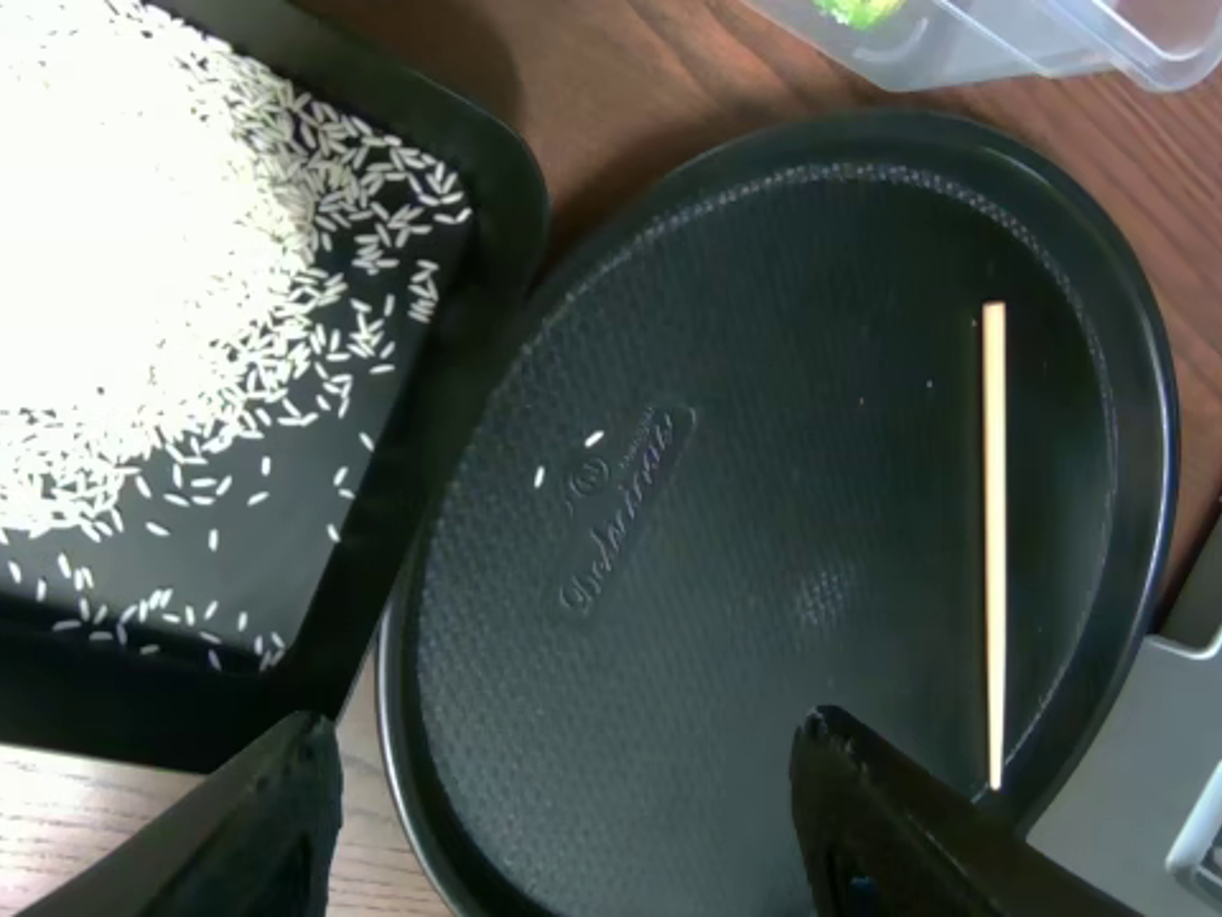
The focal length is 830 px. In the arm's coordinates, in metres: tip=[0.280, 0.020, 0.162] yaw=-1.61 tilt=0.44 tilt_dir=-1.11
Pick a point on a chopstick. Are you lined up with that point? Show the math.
Chopstick: at (996, 419)
Where the gripper would land: (348, 442)
Offset right in the picture ≈ 0.263 m
Offset up in the picture ≈ -0.011 m (as if seen from straight overhead; perspective puts the point's pixel above the landing spot)
Picture right, in the arm's axes = (cos(yaw), sin(yaw)) = (cos(-1.61), sin(-1.61)) = (-0.039, -0.999)
Picture up, in the arm's axes = (-sin(yaw), cos(yaw)) = (0.999, -0.039)
Move = offset right × picture right + offset up × picture up = 0.263 × (-0.039, -0.999) + (-0.011) × (0.999, -0.039) = (-0.021, -0.262) m
Target = tip + move = (0.280, 0.020) + (-0.021, -0.262) = (0.259, -0.242) m
Length of the move = √((-0.021)² + (-0.262)²) = 0.263 m
Lined up (within 0.02 m)? 0.263 ≥ 0.02, so no
